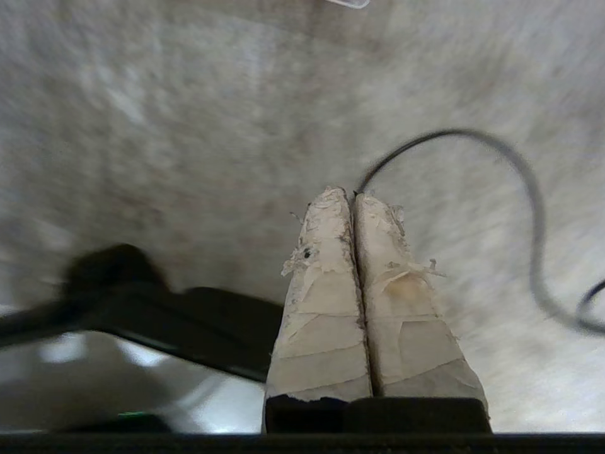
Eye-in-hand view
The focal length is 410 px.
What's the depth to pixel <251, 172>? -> roughly 526 mm
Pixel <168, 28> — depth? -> roughly 471 mm
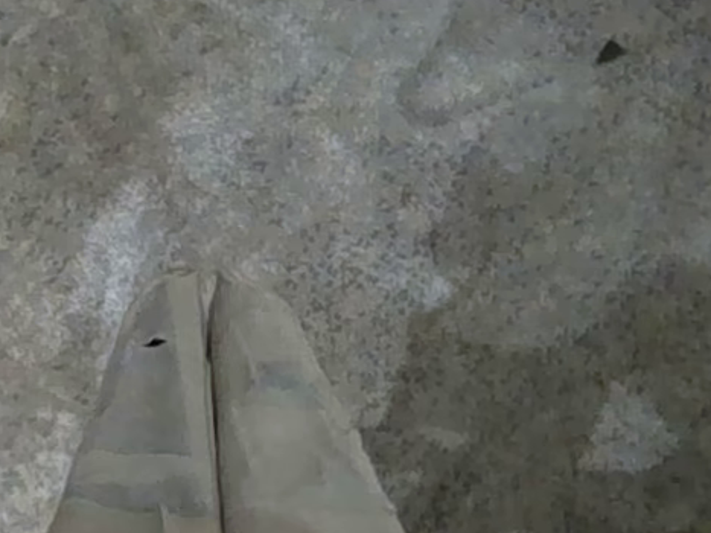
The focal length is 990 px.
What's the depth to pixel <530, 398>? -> roughly 548 mm
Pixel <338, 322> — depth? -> roughly 525 mm
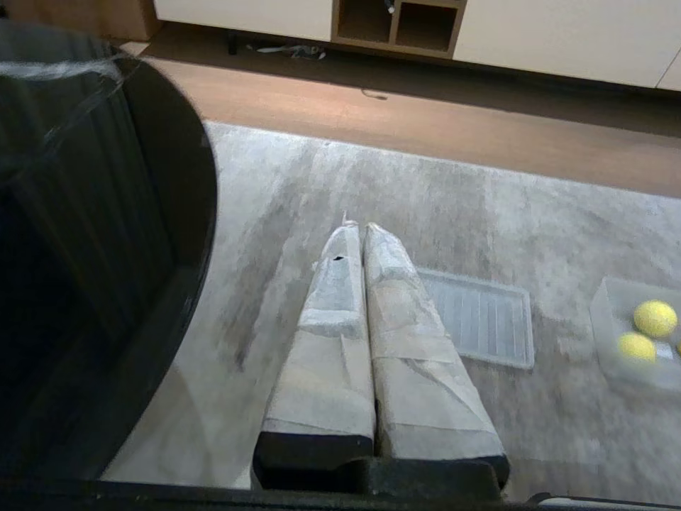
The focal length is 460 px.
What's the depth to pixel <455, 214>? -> roughly 1095 mm
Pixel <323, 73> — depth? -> roughly 1524 mm
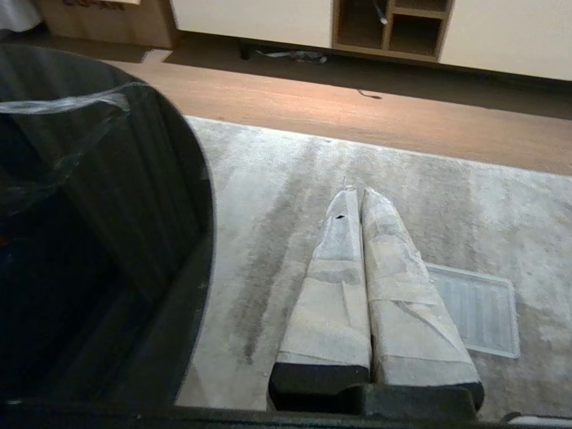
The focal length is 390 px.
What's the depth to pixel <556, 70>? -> roughly 1163 mm
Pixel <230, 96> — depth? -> roughly 1375 mm
